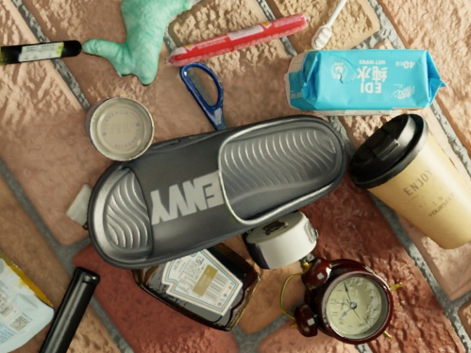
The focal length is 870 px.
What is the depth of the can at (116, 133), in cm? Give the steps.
Endpoints: (86, 129), (154, 129)
Physical size ≈ 6.1 cm
Size in pixels = 154 − 86 = 68 px
Depth = focal length × physical size / size in pixels = 870 × 6.1 / 68 = 78.0 cm
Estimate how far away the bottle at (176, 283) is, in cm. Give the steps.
Endpoints: (67, 211), (249, 302)
Physical size ≈ 19.5 cm
Size in pixels = √((249 − 67)² + (302 − 211)²) = 203 px
Depth = focal length × physical size / size in pixels = 870 × 19.5 / 203 = 83.6 cm
